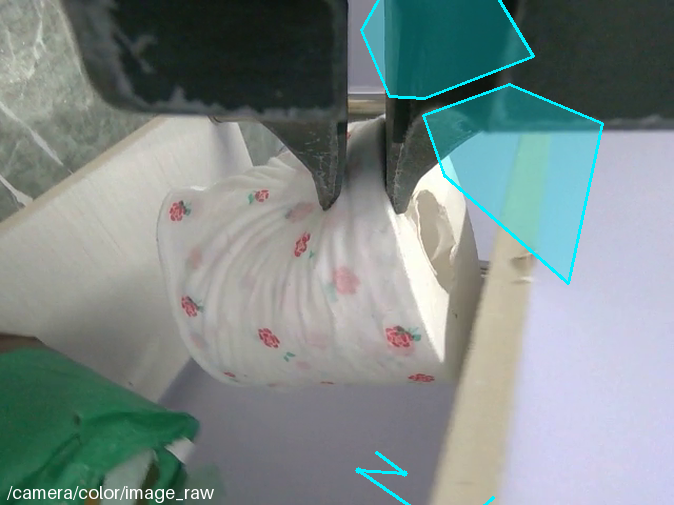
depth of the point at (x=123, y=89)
3.2 centimetres or so.
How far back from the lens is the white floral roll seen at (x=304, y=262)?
Approximately 13.7 centimetres.
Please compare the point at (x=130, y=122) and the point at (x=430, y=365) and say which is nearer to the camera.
The point at (x=430, y=365).
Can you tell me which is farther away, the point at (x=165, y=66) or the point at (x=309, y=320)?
Looks like the point at (x=309, y=320).
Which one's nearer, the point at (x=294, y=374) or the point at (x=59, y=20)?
The point at (x=294, y=374) is the nearer one.
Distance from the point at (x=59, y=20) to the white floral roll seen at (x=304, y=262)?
I'd say 32.0 centimetres.
